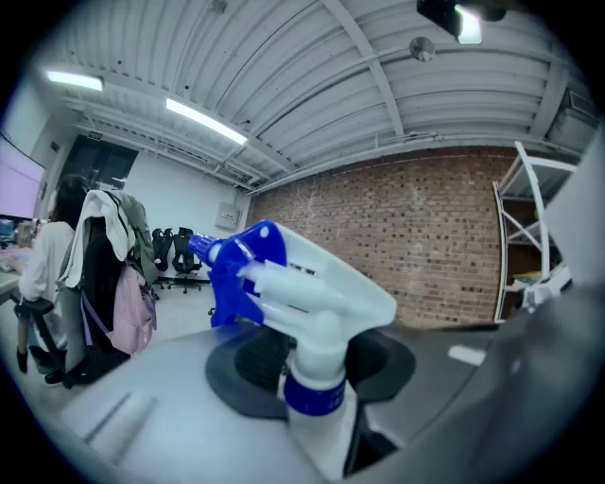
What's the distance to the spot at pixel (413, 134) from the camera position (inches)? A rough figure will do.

48 in

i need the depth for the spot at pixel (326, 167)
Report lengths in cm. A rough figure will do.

205 cm

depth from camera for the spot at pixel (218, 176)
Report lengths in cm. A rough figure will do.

262 cm

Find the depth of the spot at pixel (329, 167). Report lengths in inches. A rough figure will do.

81 in

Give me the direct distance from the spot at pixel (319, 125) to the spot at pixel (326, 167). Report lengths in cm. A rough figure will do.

63 cm

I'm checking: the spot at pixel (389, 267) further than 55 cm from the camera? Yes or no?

Yes

